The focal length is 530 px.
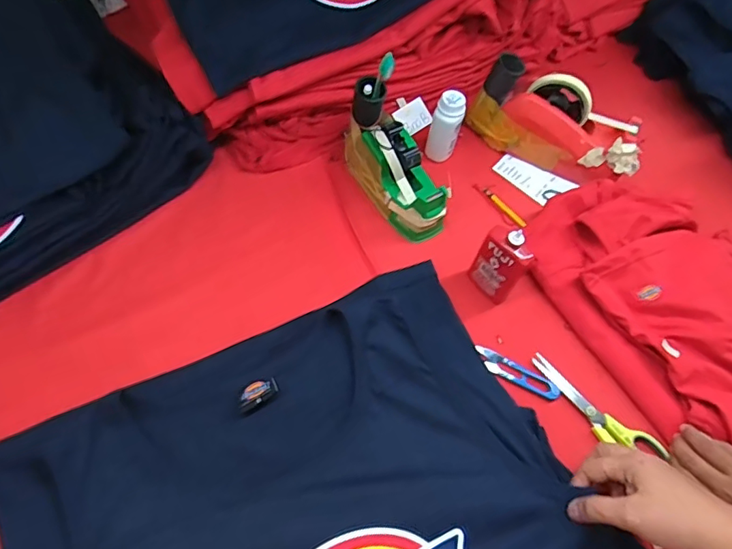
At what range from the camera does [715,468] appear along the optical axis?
20.48 inches

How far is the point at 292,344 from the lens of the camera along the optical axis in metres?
0.569

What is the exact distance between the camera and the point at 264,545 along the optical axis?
480 millimetres

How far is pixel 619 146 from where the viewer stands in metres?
0.702

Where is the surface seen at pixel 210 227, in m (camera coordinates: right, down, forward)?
(-0.198, -0.061, 0.674)

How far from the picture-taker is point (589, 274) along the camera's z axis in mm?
631

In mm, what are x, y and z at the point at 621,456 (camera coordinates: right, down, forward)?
(241, 172, 497)

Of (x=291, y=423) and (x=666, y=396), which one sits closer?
(x=291, y=423)

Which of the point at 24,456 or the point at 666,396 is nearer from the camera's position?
the point at 24,456

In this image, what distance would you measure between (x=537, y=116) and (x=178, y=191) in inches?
19.49

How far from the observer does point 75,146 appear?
0.601 metres

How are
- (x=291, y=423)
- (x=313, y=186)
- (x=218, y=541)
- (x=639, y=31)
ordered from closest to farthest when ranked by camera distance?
(x=218, y=541) → (x=291, y=423) → (x=313, y=186) → (x=639, y=31)

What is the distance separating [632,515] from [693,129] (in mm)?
637

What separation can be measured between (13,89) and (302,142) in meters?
0.339

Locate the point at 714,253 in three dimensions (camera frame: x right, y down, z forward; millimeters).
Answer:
(444, -27, 672)

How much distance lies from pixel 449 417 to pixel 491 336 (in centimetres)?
12.3

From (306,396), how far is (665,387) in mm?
404

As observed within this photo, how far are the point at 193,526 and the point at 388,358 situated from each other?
0.247 metres

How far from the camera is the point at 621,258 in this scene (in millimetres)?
637

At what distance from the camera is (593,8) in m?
0.846

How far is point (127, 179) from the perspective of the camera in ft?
2.030

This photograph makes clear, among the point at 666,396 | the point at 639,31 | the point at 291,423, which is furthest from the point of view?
the point at 639,31

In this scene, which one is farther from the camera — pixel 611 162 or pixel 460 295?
pixel 611 162
